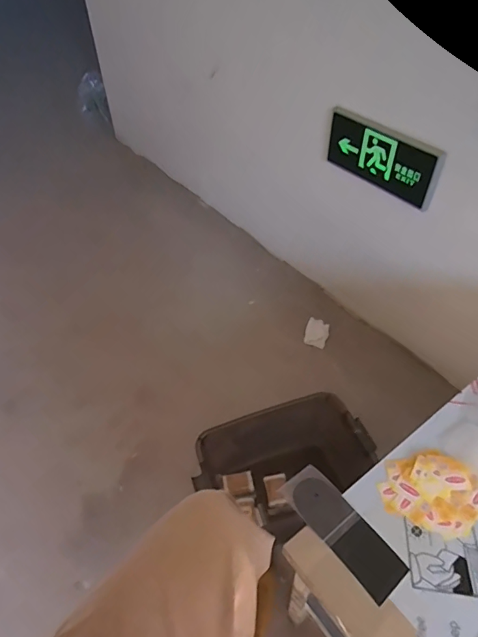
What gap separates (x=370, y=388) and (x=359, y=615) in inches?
32.67

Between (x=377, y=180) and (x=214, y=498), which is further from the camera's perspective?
(x=377, y=180)

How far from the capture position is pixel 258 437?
1096 mm

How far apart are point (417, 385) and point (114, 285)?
3.521 ft

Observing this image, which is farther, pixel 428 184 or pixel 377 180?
pixel 377 180

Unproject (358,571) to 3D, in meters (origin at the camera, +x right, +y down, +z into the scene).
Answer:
(0.153, 0.323, 0.565)

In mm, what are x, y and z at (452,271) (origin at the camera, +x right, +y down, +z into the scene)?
(639, -141, 1324)

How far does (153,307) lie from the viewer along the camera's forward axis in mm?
1695

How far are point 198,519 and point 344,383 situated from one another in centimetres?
87.0

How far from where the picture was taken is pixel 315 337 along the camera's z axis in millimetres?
1468

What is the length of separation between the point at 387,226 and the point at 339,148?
34.5 centimetres

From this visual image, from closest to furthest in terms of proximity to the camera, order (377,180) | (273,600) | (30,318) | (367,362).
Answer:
1. (273,600)
2. (377,180)
3. (367,362)
4. (30,318)

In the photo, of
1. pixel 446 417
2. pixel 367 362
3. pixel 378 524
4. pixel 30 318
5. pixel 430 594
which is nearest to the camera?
pixel 430 594

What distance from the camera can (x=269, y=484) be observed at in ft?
3.55

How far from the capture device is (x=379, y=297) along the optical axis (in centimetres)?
155.1

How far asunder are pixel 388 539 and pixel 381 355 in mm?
841

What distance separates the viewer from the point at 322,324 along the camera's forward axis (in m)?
1.50

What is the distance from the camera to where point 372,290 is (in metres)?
1.58

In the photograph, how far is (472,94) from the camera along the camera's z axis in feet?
3.97

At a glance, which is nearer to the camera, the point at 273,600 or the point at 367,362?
the point at 273,600

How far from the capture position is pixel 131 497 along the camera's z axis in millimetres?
1213

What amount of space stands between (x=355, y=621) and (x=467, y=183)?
1.15 metres

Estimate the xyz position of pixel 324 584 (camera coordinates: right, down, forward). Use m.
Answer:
(0.108, 0.335, 0.556)
